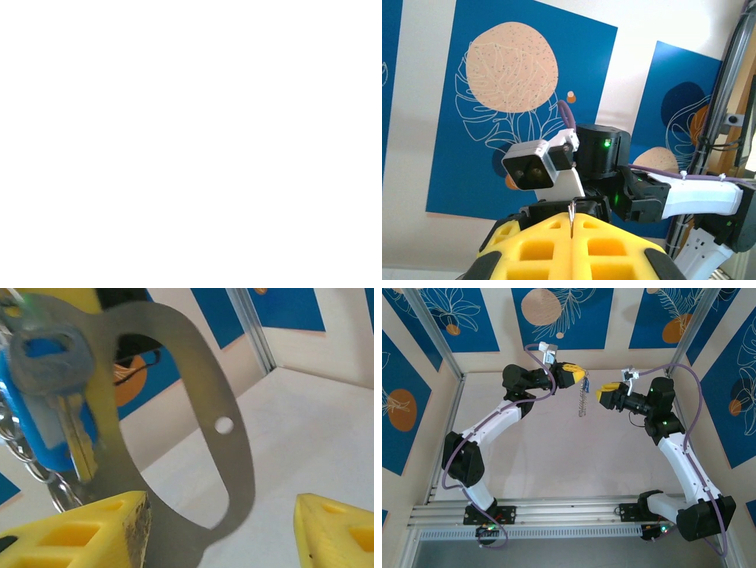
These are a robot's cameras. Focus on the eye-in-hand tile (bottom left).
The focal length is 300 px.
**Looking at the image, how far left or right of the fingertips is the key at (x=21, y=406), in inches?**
left 2.5 inches

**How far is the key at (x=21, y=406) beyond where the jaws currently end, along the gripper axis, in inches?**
0.5 inches

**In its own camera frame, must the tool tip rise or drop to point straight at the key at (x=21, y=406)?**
up

